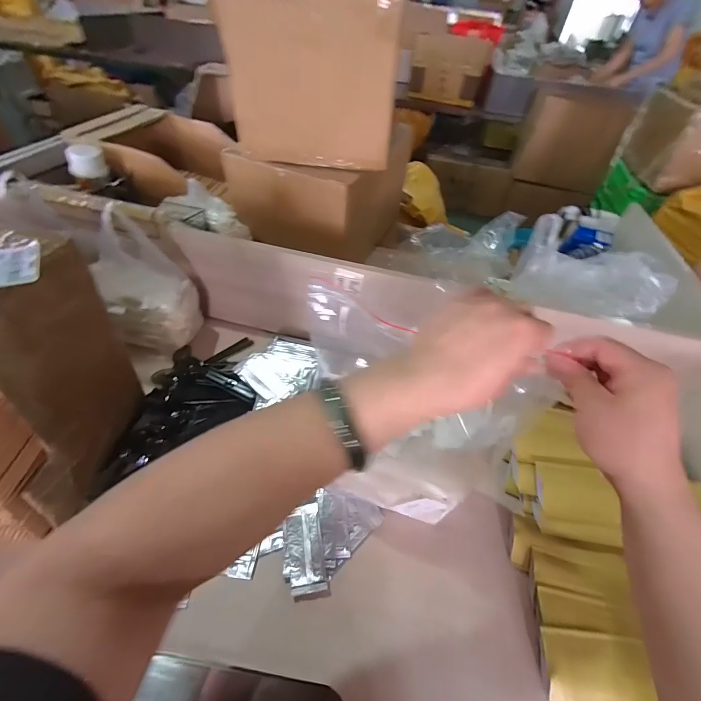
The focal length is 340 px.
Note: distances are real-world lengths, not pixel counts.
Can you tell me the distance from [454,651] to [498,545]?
0.145m

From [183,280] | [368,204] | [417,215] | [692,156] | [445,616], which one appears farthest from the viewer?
[417,215]

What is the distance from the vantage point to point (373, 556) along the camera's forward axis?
0.493 m

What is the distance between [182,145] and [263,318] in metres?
0.617

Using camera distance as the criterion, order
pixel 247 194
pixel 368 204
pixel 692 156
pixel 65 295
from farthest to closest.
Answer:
pixel 692 156 → pixel 368 204 → pixel 247 194 → pixel 65 295

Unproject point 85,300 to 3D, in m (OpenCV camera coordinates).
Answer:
(-0.326, -0.061, 0.423)

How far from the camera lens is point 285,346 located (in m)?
0.673

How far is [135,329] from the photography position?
65.6cm

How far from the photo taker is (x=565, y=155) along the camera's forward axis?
193.2 centimetres

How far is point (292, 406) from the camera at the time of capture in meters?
0.233

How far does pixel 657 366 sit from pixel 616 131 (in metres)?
2.108

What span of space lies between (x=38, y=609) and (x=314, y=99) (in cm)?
77.4

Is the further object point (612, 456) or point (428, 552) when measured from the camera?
point (428, 552)

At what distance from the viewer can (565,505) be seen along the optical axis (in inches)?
19.08

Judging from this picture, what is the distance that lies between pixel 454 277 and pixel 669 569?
32.37 inches

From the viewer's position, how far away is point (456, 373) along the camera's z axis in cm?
25.2

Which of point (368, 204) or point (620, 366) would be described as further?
point (368, 204)

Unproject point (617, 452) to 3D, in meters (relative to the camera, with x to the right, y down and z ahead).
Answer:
(0.190, 0.073, 0.246)

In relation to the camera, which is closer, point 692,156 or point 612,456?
point 612,456

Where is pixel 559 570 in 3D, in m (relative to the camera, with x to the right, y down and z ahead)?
(0.283, 0.298, 0.463)

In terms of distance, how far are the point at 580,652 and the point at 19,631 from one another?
0.542 meters

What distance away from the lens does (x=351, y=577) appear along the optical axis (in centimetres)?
47.9

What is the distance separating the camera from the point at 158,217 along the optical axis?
62.3 centimetres
